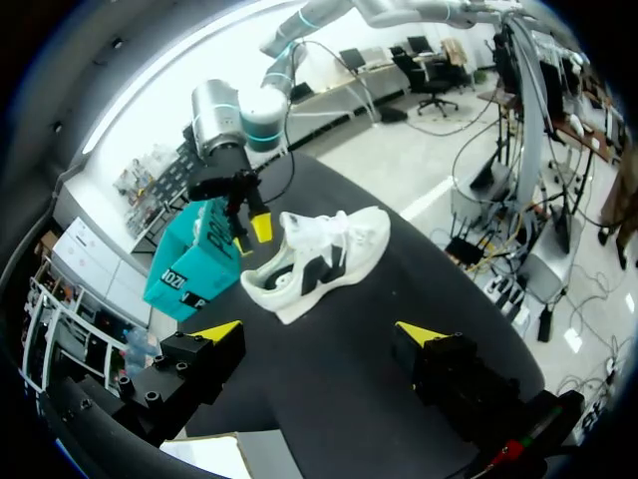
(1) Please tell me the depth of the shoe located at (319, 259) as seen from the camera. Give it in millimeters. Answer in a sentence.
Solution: The shoe located at (319, 259) lies at roughly 335 millimeters from the camera.
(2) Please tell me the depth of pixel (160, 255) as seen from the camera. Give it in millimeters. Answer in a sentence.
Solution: Pixel (160, 255) lies at roughly 608 millimeters from the camera.
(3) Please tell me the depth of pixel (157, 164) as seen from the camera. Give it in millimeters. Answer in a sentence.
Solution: Pixel (157, 164) lies at roughly 2136 millimeters from the camera.
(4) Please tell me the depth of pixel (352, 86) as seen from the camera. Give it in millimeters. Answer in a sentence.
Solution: Pixel (352, 86) lies at roughly 2640 millimeters from the camera.
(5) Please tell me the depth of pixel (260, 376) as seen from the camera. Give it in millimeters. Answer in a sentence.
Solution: Pixel (260, 376) lies at roughly 329 millimeters from the camera.
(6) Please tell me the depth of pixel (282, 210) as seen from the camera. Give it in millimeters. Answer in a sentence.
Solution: Pixel (282, 210) lies at roughly 646 millimeters from the camera.
